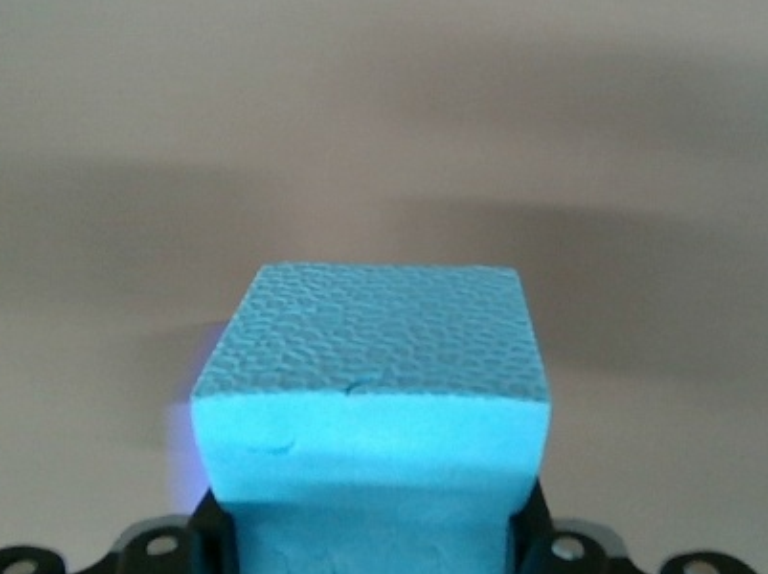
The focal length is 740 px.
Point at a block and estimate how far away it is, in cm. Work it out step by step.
Position in the image: (374, 397)
Edges: (205, 466), (539, 466)
Size in the image = 539 - 205 = 334 px
Actual size: about 5.7 cm
Distance from the camera = focal length * actual size / size in the image = 740 * 5.7 / 334 = 12.6 cm
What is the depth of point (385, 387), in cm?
12.4
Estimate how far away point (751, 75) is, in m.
0.288
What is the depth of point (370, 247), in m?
0.312
